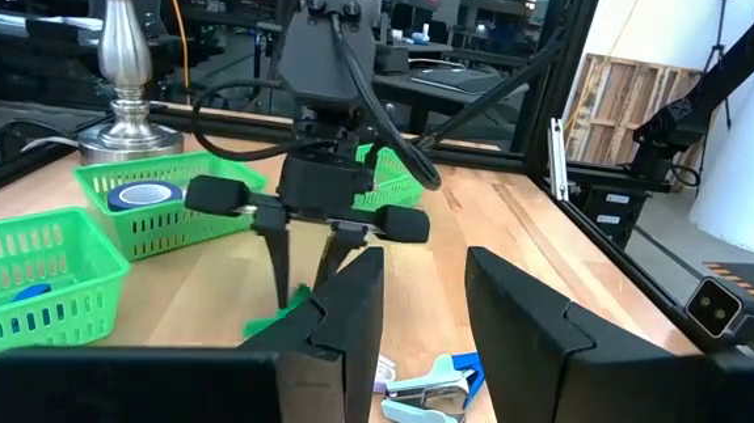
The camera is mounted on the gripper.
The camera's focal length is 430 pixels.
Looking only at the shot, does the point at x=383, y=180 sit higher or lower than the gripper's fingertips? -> higher
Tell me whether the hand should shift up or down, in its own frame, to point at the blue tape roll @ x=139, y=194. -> down
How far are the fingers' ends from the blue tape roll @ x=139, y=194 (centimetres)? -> 38.5
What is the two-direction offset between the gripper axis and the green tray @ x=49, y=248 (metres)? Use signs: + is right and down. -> (-0.277, 0.101)
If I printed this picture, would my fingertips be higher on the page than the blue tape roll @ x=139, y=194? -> no
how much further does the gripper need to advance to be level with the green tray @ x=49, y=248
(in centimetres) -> 20.1
